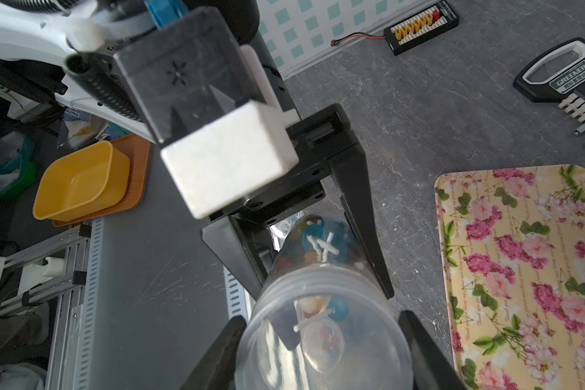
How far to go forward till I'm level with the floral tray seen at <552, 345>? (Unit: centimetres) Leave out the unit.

16.3

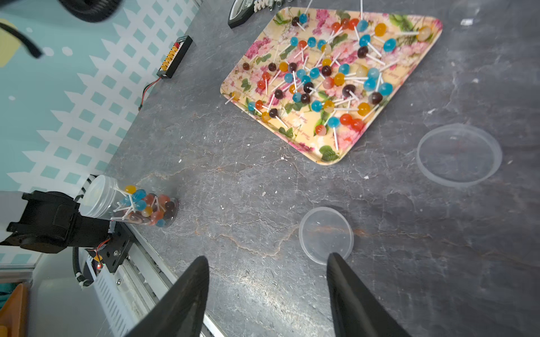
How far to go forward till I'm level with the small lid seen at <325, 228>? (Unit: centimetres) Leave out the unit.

9.5

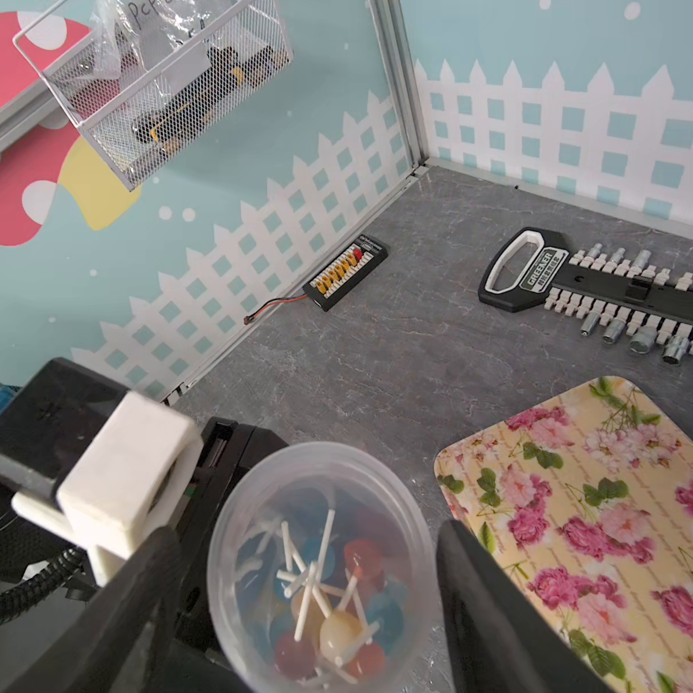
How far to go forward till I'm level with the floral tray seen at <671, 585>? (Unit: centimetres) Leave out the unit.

13.5

